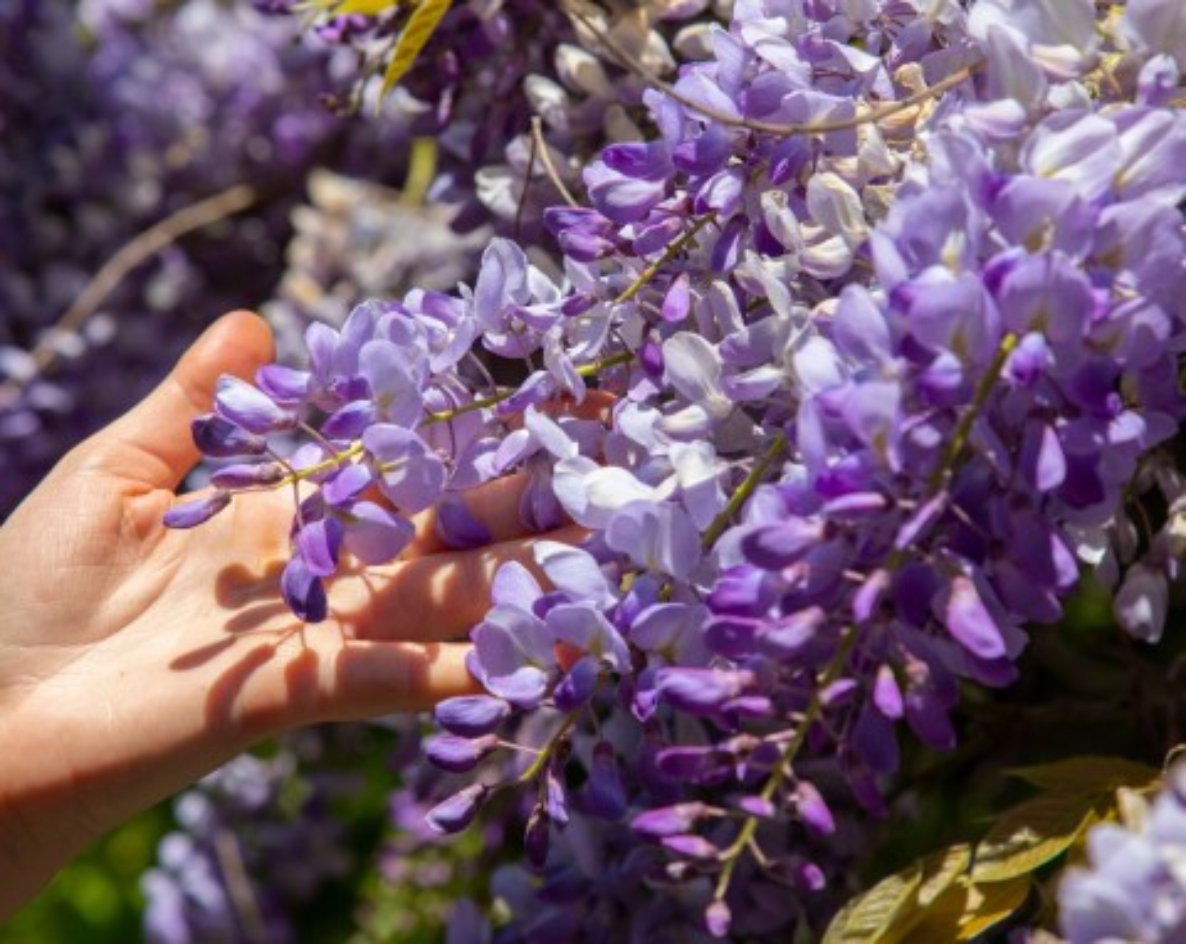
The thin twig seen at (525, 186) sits ninety-two centimetres from the camera.
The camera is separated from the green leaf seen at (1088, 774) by seventy-nine centimetres.
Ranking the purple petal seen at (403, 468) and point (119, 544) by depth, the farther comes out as point (119, 544).
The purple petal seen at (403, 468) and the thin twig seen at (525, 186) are seventeen centimetres apart.
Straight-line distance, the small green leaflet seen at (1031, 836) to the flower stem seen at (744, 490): thirteen centimetres.
